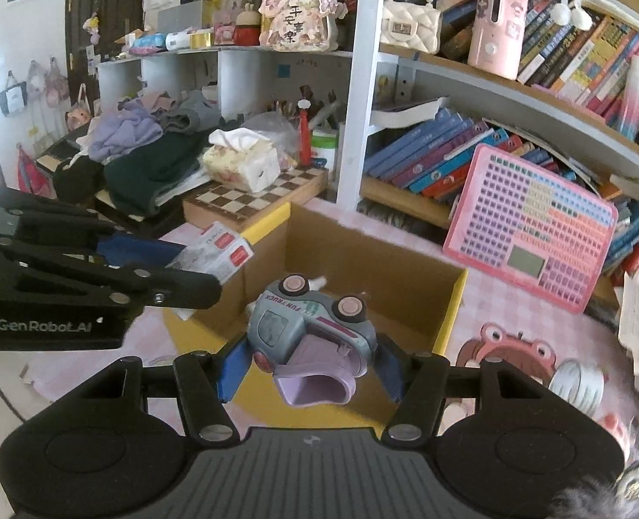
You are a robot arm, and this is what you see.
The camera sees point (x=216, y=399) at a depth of 6.7 centimetres.
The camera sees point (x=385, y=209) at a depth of 68.4 centimetres.
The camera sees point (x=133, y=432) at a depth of 4.9 centimetres.
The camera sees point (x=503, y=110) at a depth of 58.5 centimetres.
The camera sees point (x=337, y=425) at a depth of 21.5 centimetres.
